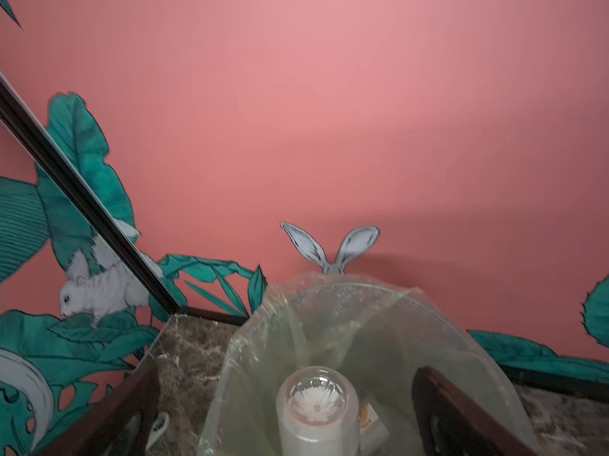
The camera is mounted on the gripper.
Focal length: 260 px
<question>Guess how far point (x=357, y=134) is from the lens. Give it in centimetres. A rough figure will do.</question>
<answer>33</answer>
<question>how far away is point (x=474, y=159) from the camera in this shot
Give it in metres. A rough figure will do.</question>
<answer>0.31</answer>
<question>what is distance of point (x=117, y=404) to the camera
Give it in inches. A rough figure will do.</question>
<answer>3</answer>
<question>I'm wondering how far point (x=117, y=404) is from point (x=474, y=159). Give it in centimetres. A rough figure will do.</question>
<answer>37</answer>
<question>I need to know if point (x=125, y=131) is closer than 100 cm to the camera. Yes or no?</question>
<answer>Yes.</answer>
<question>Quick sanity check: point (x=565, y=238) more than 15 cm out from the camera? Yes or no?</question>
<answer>Yes.</answer>
